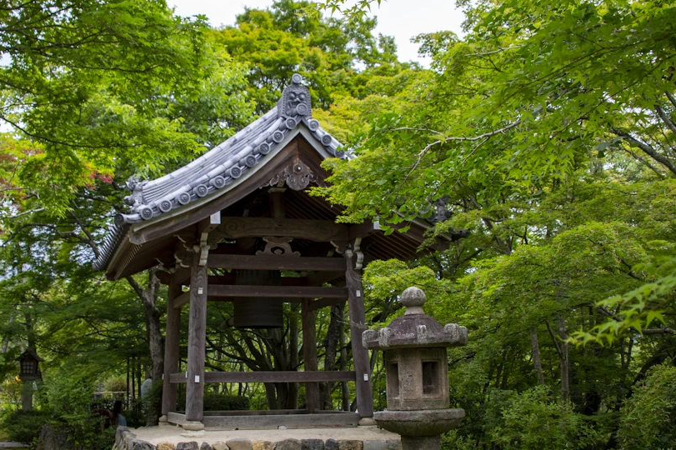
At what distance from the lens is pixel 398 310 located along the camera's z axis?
11159mm

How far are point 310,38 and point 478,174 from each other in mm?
17609

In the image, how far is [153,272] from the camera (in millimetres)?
13847

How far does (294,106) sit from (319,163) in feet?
2.85

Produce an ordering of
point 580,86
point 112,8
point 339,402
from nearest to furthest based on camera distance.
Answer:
point 580,86
point 112,8
point 339,402

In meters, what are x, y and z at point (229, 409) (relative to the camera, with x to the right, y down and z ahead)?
(-2.56, 4.35, 15.51)

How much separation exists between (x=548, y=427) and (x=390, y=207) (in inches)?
142

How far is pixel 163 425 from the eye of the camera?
10.6m

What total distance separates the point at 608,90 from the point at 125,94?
5357mm

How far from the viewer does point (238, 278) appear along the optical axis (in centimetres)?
1064

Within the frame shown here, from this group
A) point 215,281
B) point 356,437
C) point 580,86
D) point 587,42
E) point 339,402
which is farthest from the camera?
point 339,402

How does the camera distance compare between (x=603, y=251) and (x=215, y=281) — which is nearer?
(x=603, y=251)

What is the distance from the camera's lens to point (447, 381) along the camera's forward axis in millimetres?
5469

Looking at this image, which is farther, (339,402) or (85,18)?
(339,402)

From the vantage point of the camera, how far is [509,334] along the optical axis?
26.5ft

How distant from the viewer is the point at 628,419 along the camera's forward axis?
6.86 meters

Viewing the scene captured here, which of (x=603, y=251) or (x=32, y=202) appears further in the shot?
(x=32, y=202)

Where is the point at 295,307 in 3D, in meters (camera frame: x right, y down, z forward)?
(-0.99, 1.89, 15.28)

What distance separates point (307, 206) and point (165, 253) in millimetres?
2530

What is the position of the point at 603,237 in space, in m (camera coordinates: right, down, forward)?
(2.32, 0.11, 6.12)

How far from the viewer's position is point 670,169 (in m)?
7.71

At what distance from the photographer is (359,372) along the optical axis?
9.88 metres

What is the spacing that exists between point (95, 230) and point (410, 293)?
11693 millimetres
